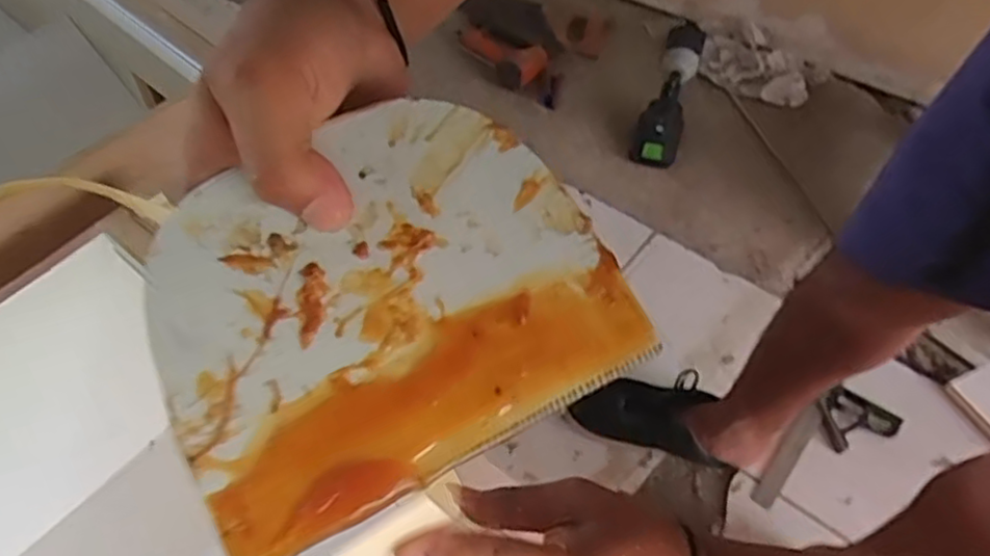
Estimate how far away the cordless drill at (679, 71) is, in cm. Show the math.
Endpoints: (689, 20), (649, 166)
Actual size ≈ 27.0 cm
Size in pixels = √((689 − 649)² + (166 − 20)²) = 151 px
Focal length ≈ 690 px
Distance = focal length × actual size / size in pixels = 690 × 27.0 / 151 = 123.4 cm
